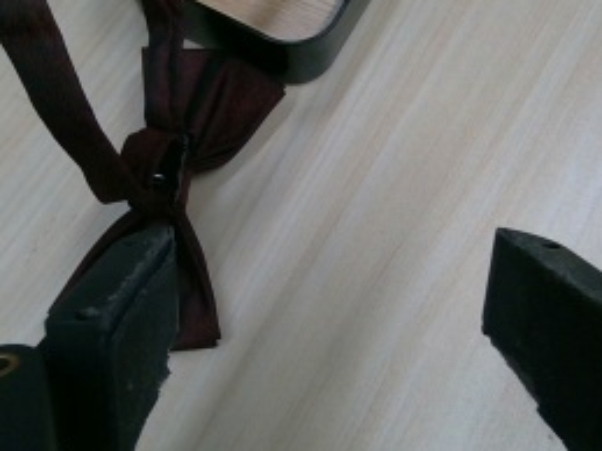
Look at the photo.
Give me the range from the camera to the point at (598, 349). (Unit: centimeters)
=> 7 cm
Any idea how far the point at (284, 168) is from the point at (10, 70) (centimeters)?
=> 13 cm
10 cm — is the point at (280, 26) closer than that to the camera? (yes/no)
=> No
